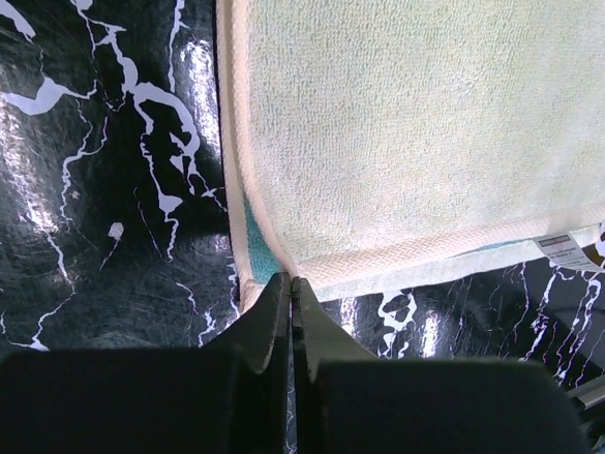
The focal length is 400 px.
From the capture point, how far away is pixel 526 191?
21.6 cm

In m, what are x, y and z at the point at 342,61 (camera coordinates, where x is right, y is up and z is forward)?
(0.015, 0.060, 0.147)

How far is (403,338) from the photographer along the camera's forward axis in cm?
23.8

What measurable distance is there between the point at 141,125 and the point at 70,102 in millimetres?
21

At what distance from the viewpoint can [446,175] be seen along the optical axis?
19.0 centimetres

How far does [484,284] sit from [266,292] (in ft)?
0.576

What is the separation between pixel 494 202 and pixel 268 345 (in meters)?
0.171

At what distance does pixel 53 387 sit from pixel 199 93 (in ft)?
0.382

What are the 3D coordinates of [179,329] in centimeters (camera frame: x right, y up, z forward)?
(-5.3, -4.4, 17.2)

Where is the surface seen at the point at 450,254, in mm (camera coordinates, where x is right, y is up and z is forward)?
(78, -15, 212)

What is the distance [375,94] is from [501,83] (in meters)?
0.064

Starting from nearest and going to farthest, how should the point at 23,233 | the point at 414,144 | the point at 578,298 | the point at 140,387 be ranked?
the point at 140,387
the point at 23,233
the point at 414,144
the point at 578,298

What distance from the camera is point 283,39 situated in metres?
0.135

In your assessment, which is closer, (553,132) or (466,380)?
(466,380)

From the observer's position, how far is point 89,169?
5.10 inches

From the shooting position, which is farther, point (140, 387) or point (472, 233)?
point (472, 233)

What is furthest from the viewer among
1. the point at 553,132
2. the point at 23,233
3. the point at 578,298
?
the point at 578,298

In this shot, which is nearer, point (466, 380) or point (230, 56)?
point (466, 380)

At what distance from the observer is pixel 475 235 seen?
21.4 centimetres

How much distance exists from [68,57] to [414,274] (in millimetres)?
175

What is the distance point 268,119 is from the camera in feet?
0.477

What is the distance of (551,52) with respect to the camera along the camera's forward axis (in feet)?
0.600

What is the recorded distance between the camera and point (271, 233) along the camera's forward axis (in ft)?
0.542
